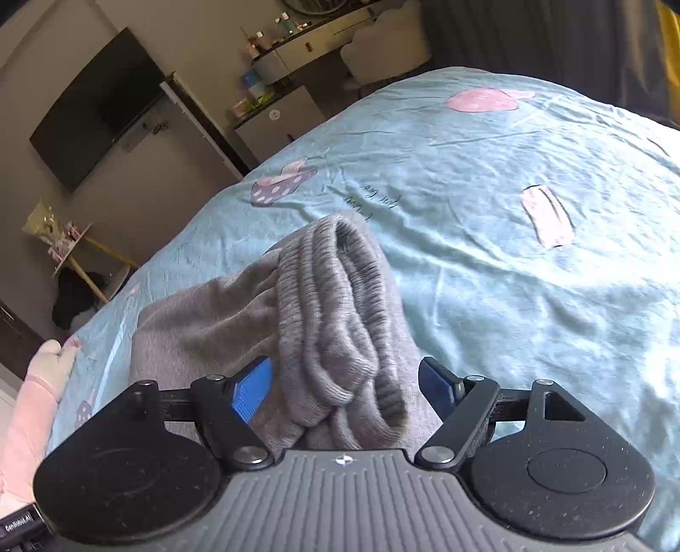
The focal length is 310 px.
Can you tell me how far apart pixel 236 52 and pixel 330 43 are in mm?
584

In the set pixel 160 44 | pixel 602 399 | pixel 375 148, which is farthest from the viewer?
pixel 160 44

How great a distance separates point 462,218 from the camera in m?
0.273

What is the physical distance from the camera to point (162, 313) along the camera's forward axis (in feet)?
1.028

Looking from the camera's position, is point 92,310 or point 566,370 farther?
point 92,310

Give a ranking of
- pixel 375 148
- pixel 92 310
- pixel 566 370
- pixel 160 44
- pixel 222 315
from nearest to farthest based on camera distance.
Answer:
1. pixel 566 370
2. pixel 222 315
3. pixel 375 148
4. pixel 160 44
5. pixel 92 310

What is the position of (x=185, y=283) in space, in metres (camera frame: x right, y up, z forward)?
(-0.261, 0.006, 0.477)

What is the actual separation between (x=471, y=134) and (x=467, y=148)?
1.40 inches

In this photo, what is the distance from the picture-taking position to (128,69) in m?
1.169

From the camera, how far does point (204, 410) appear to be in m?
0.073

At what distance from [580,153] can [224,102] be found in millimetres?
1815

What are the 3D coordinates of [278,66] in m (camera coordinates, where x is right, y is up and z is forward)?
(-0.313, 1.054, 1.233)

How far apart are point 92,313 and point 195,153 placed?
1312mm

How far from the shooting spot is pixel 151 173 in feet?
5.435

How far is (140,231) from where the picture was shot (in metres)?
1.818

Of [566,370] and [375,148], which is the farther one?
[375,148]

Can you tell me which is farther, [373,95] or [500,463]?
[373,95]

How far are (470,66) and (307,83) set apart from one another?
82.3cm

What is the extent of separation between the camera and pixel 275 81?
1325 mm

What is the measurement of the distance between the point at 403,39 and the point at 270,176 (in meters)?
1.054

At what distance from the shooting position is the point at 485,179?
0.286 meters

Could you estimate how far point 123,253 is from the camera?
184.5 centimetres

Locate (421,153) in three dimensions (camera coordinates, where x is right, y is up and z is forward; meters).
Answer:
(0.099, 0.169, 0.372)
